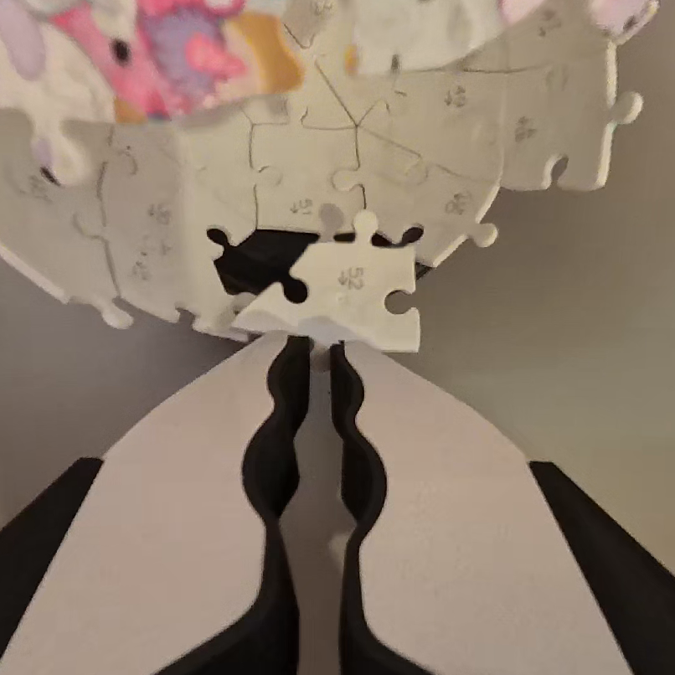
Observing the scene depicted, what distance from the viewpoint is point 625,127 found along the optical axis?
0.184m

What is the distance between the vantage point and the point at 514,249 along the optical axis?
7.18 inches

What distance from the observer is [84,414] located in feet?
0.583

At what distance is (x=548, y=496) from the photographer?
8.8 centimetres

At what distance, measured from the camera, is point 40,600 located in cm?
7.0

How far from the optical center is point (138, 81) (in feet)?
0.193

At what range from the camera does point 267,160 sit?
0.312ft

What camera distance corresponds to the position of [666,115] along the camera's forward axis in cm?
18.4
